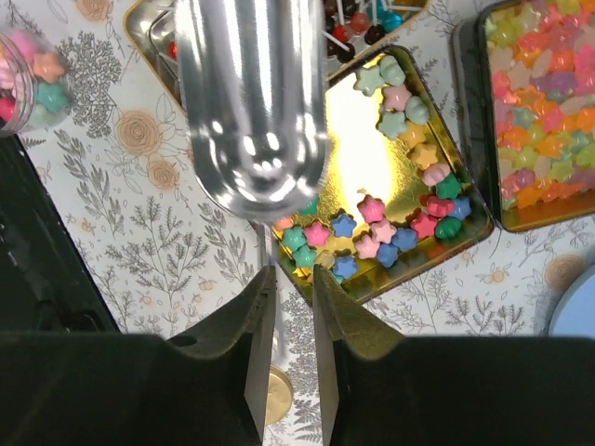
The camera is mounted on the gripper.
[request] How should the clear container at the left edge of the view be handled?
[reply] It should be gripped gently by its sides and kept steady so that its contents do not spill.
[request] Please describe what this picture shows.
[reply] A shiny metal scoop is seen above trays of colourful star-shaped and rounded pieces on a floral-patterned surface, with dark gripper fingers at the bottom of the view.
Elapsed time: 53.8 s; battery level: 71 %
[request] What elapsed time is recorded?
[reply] The recorded elapsed time is 53.8 s.
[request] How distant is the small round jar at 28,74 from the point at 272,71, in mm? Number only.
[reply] 267
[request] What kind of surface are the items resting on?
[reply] A white surface with a floral pattern.
